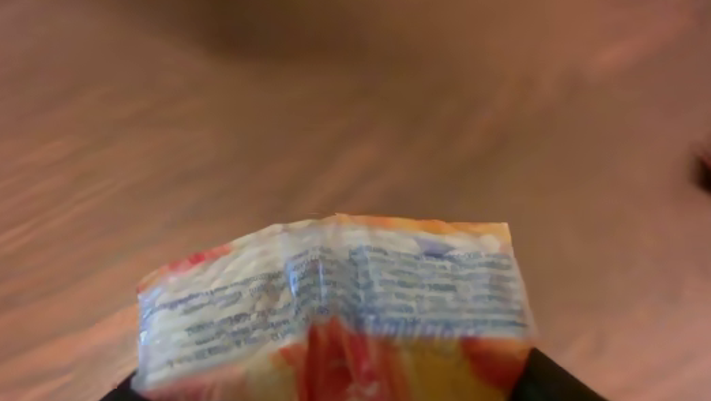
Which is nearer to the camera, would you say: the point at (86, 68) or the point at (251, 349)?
point at (251, 349)
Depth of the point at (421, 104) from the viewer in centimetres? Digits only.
28.0
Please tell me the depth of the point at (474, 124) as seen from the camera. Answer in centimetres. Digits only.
29.0
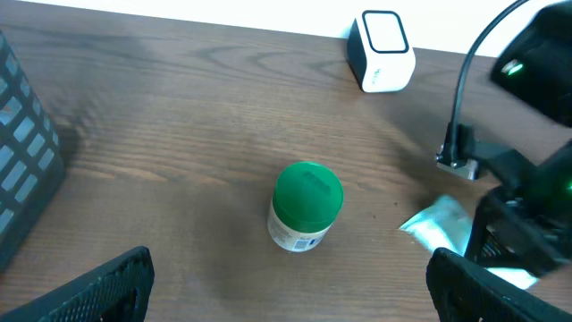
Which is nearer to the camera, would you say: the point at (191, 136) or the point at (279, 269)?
point at (279, 269)
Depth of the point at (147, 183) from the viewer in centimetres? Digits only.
34.4
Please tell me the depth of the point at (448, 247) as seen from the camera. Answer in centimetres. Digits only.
33.7
